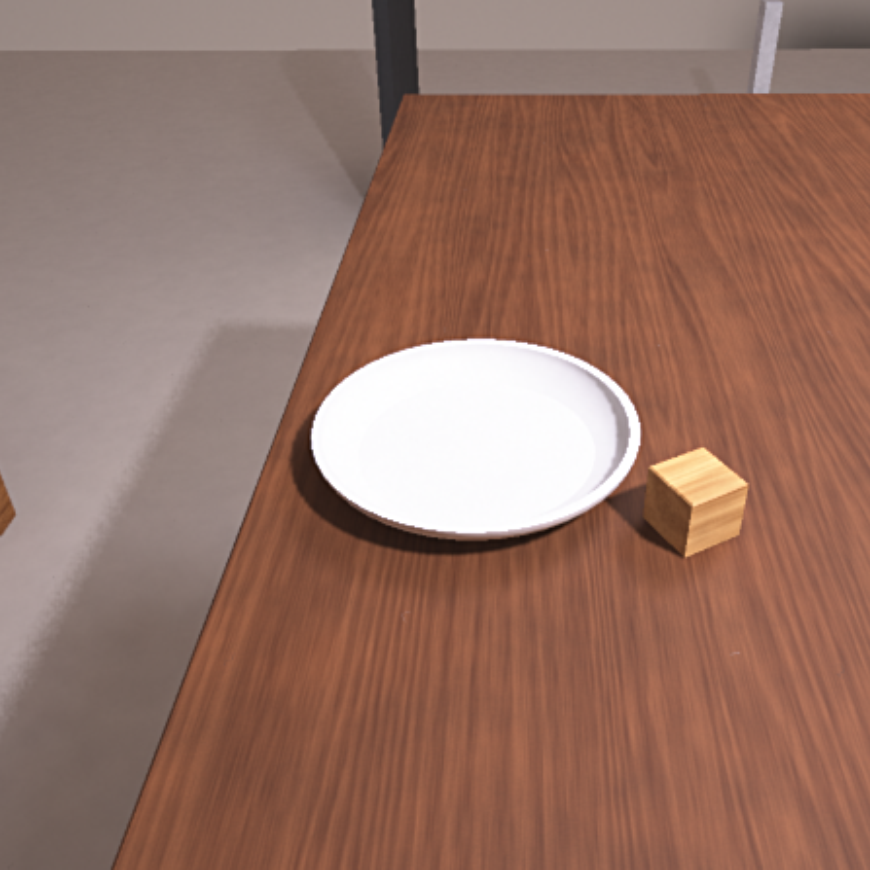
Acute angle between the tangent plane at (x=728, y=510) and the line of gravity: 0°
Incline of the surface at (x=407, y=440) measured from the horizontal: 0°
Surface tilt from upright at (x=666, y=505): 0°
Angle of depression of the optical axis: 36°
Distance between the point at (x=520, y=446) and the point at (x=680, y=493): 10.1cm
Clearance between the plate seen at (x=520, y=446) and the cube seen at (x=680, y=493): 1.1cm
